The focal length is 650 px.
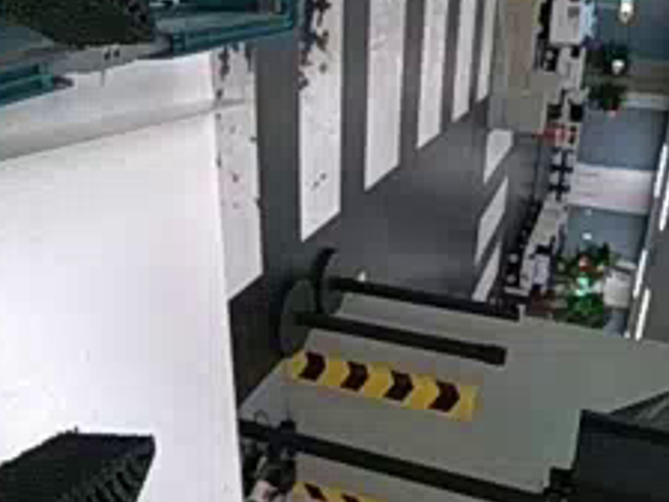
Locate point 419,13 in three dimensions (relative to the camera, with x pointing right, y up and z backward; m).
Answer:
(0.496, 1.374, -3.683)

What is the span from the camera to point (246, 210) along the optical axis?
2.245 meters

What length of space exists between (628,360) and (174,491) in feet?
8.422

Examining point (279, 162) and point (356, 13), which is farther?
point (356, 13)

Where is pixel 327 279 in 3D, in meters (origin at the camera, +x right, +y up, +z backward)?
(-0.026, -0.127, -2.954)

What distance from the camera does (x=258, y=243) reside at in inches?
92.96

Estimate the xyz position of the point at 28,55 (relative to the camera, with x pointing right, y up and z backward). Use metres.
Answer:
(-0.108, 0.070, -0.240)

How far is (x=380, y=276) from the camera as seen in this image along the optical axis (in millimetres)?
3861

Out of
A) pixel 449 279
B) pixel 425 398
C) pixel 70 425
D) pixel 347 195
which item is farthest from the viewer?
pixel 449 279

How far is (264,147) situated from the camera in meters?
2.287

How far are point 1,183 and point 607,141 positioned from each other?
47.751 ft

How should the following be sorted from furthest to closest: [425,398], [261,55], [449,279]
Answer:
[449,279], [425,398], [261,55]

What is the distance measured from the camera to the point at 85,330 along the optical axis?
51.4 cm

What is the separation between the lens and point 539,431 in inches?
95.61

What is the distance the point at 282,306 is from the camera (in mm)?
2586

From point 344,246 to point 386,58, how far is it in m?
0.987

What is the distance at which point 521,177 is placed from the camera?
33.024ft

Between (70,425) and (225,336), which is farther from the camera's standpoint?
(225,336)

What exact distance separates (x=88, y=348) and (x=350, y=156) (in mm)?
2614

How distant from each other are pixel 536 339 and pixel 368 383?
2.817 feet

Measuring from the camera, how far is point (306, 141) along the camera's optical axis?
2584 millimetres

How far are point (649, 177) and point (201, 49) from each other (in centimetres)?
1472.6

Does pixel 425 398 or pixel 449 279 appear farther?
pixel 449 279
